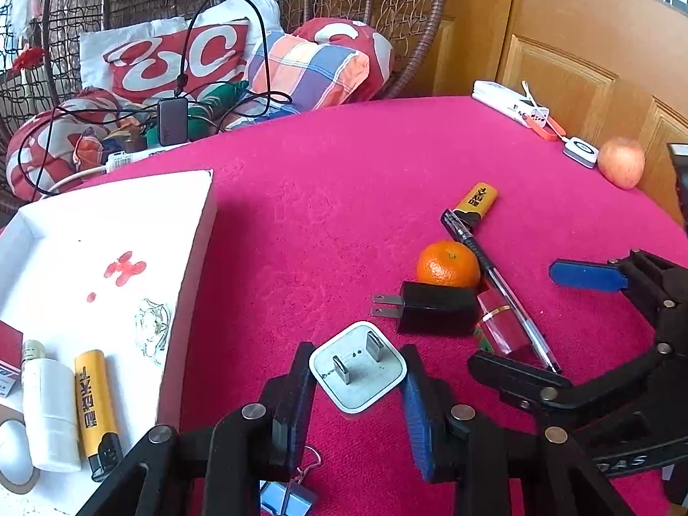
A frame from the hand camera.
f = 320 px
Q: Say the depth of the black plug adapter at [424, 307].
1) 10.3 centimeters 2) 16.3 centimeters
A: 2
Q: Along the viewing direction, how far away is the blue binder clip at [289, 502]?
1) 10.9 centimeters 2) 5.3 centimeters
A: 1
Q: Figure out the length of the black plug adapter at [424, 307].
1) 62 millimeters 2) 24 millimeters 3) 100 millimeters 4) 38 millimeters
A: 1
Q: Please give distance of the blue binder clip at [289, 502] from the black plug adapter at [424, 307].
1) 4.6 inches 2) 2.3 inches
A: 1
